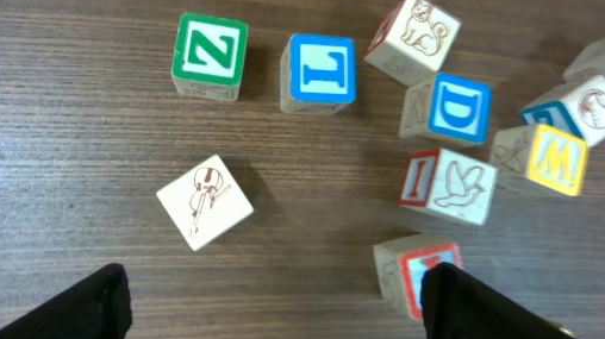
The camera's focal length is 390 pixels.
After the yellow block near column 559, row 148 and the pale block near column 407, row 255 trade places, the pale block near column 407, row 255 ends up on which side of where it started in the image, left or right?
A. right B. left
A
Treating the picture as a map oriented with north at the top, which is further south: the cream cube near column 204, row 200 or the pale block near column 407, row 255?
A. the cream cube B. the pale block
B
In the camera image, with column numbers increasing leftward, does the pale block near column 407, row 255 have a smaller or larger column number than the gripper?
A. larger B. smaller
B
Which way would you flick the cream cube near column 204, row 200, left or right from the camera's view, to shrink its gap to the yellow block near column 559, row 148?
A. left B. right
B
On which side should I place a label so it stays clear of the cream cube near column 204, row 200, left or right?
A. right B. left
A
